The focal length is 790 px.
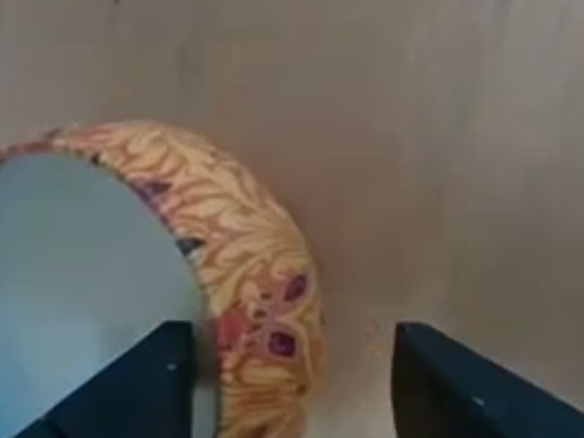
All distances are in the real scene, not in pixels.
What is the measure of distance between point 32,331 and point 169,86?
0.05 m

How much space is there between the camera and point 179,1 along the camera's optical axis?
0.427ft

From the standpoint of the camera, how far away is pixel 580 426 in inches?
3.02

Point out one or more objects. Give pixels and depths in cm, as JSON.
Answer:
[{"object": "round holder", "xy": [125, 314], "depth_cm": 10.9}]

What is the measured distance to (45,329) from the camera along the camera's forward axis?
115 millimetres

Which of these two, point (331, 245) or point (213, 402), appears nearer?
point (213, 402)

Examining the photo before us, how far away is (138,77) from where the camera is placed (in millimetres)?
135

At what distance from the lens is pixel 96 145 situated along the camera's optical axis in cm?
10.2

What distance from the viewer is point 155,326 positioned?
10.6 cm

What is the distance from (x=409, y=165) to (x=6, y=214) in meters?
0.06

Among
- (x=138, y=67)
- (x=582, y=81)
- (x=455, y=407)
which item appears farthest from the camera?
(x=138, y=67)

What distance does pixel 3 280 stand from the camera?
0.381ft

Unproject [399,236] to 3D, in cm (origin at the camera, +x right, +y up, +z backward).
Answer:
(1.5, -0.2, -11.8)

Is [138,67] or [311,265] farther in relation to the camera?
[138,67]

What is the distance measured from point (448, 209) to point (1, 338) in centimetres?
7.0

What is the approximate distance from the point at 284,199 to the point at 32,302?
4.2 cm

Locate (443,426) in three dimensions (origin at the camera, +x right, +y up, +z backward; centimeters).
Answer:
(1.6, -2.3, -8.8)

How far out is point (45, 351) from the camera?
11.5cm
